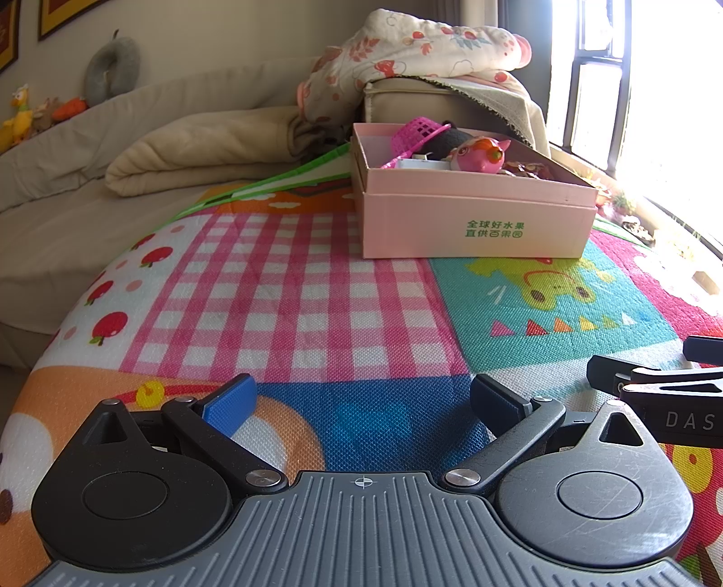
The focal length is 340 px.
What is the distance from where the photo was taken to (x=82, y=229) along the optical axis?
51.5 cm

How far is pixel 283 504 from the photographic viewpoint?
53 mm

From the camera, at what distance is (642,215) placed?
1.657m

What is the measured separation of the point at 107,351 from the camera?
0.164 m

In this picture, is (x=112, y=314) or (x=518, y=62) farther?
(x=518, y=62)

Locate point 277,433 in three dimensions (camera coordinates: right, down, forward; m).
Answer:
(-0.037, 0.060, 0.138)

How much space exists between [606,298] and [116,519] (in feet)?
0.974

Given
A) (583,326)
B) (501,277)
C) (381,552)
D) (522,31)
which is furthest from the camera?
(522,31)

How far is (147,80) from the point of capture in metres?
0.899

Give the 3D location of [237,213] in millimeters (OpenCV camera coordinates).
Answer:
(-123, -83, 311)

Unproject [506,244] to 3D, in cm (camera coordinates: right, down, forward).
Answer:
(11.3, -4.2, 24.5)

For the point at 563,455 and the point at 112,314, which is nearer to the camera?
the point at 563,455

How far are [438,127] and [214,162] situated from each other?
448mm

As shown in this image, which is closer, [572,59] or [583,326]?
[583,326]

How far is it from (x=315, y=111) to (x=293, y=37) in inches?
30.27

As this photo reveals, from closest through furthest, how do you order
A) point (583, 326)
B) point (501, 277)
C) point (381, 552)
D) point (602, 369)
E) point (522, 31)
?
point (381, 552) → point (602, 369) → point (583, 326) → point (501, 277) → point (522, 31)

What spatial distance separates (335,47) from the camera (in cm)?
47.9

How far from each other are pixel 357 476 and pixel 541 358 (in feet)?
0.489

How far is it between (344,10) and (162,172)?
884 millimetres

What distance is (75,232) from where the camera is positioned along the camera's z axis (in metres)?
0.510

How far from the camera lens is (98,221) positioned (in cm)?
53.1

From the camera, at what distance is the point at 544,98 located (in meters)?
0.826

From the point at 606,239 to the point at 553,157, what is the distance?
315.1 centimetres
